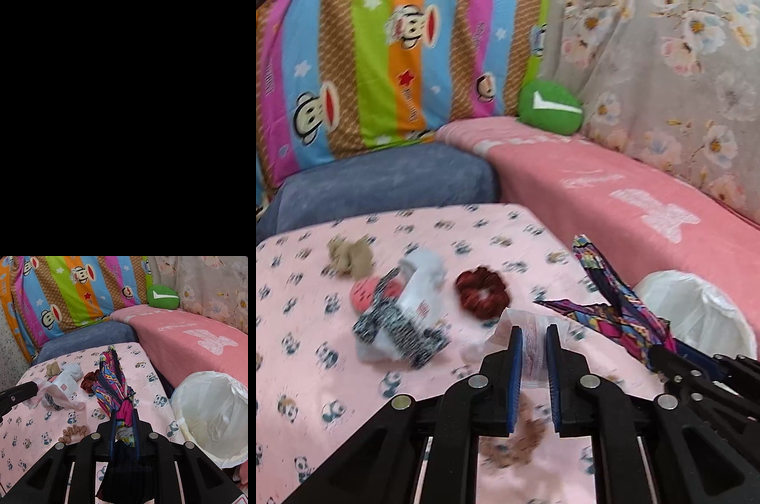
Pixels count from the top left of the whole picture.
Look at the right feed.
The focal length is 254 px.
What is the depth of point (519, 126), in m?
1.094
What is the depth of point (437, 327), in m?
0.286
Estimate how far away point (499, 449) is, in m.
0.192
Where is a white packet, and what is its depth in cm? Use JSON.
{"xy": [422, 288], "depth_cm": 27.0}
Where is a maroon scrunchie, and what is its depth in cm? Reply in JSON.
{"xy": [482, 292], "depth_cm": 31.9}
